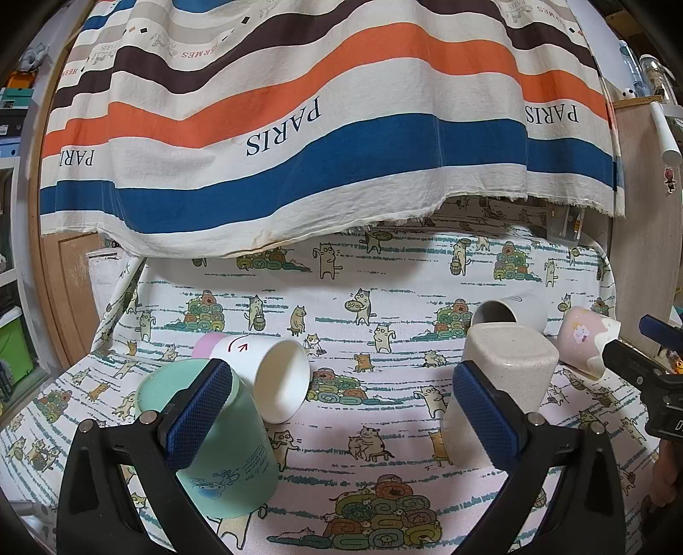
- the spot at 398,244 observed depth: 361 mm.
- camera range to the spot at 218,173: 307 mm.
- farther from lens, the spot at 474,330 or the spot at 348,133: The spot at 348,133.
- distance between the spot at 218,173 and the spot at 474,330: 349 mm.
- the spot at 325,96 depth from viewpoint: 245 mm.
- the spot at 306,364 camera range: 250 mm.
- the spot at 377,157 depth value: 237 mm.
